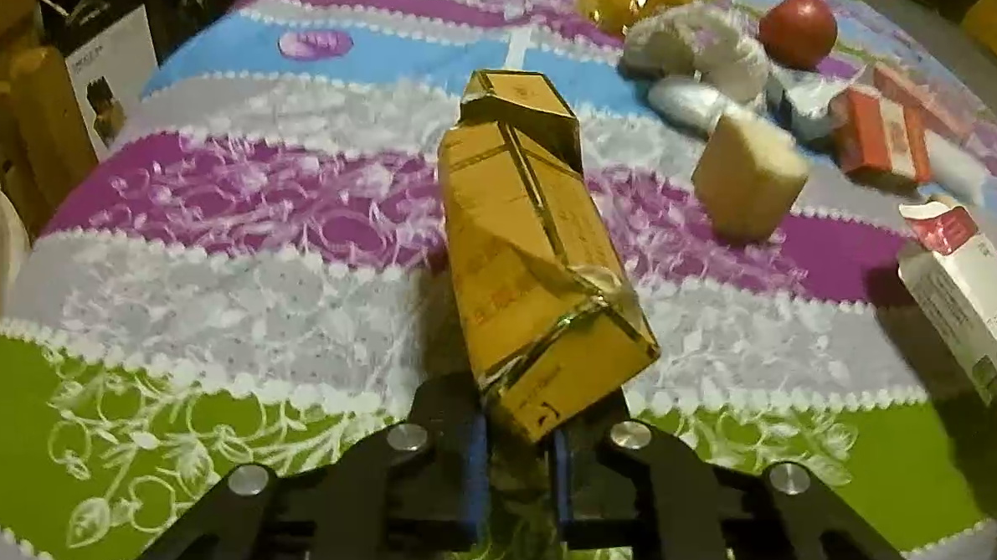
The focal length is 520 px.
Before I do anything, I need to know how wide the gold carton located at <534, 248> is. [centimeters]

3 centimeters

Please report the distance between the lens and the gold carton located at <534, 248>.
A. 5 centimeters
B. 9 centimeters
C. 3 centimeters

B

